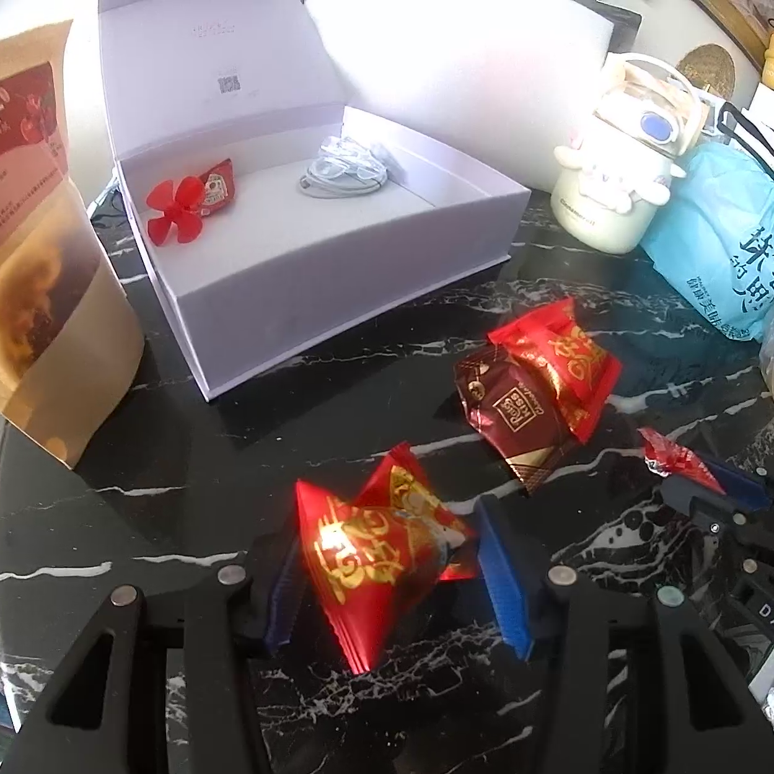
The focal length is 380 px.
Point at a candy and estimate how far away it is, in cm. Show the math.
Location: (505, 401)
Edge pixels: (467, 357), (558, 462)
Span in the image = sqrt((558 - 467)**2 + (462 - 357)**2) = 139 px
Real span ~ 6.5 cm
Distance from the camera = focal length * real span / span in the image = 380 * 6.5 / 139 = 17.8 cm
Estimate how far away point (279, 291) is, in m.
0.15
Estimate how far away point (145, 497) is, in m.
0.13
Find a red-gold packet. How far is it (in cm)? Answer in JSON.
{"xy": [581, 373], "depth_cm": 16.9}
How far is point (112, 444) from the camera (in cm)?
13.8
